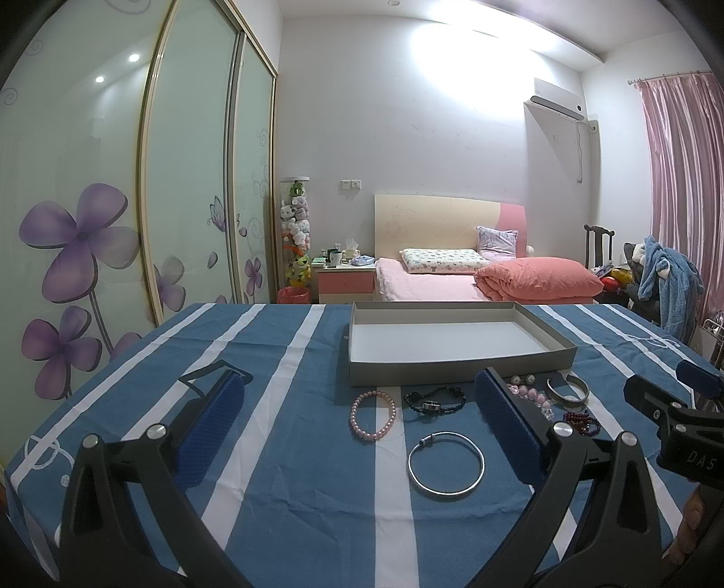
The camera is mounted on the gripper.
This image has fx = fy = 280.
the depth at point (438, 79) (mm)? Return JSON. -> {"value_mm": 1965}
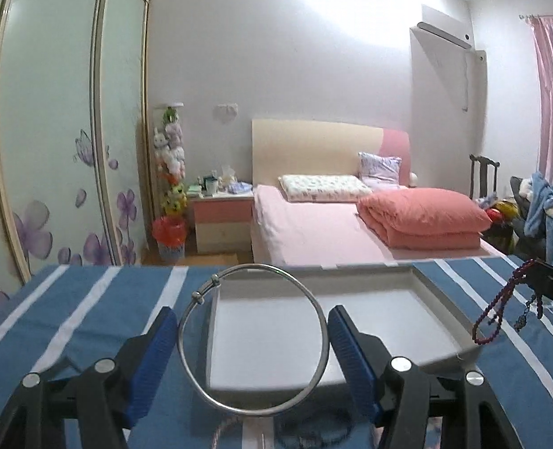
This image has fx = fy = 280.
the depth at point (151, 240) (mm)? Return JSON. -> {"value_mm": 2136}
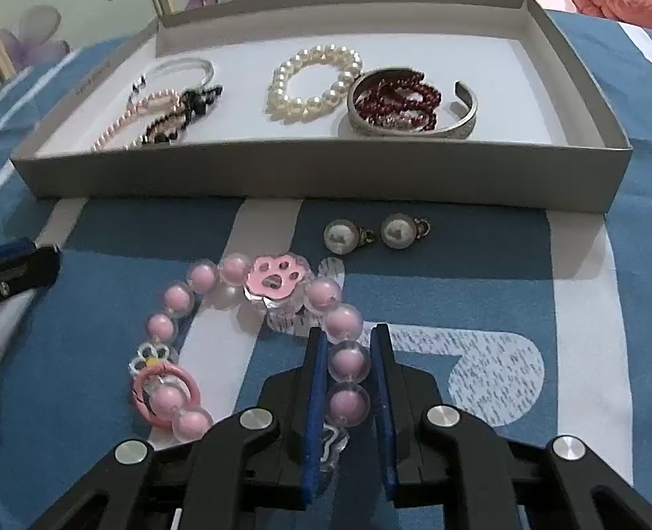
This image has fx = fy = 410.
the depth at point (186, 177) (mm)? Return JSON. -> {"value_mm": 175}
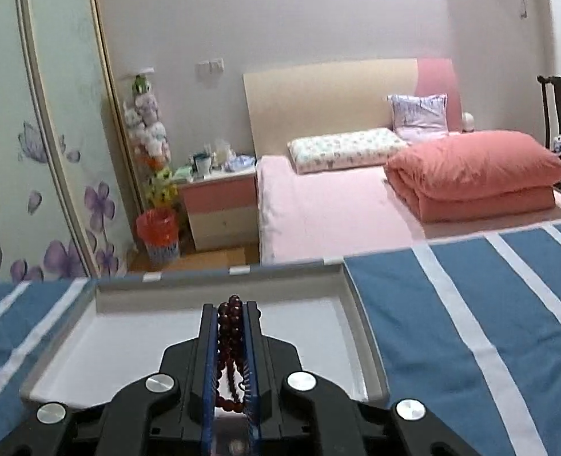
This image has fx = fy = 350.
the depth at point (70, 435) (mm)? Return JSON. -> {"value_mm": 53}
